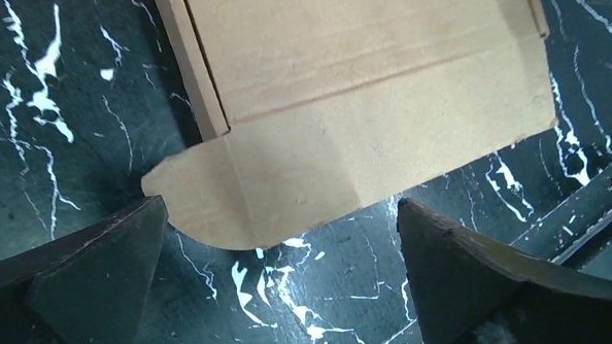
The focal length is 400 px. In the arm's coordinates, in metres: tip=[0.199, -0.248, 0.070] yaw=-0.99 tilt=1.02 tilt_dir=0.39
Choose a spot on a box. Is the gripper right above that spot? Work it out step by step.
Box: at (359, 47)
Spot straight below the gripper: (270, 207)
Error right in the image ≈ 0.038 m
Error up in the image ≈ 0.069 m
Image right, in the arm's axes = (cos(yaw), sin(yaw)) = (cos(-0.99), sin(-0.99)) = (0.549, -0.836)
Image up, in the arm's axes = (-sin(yaw), cos(yaw)) = (0.836, 0.549)
Move = error right · image right + error up · image up = 0.038 · (0.549, -0.836) + 0.069 · (0.836, 0.549) = (0.079, 0.006) m
New position = tip + move = (0.199, -0.248) + (0.079, 0.006) = (0.278, -0.242) m
Length of the move = √(0.079² + 0.006²) = 0.079 m
Lined up (within 0.02 m)? 0.079 ≥ 0.02, so no
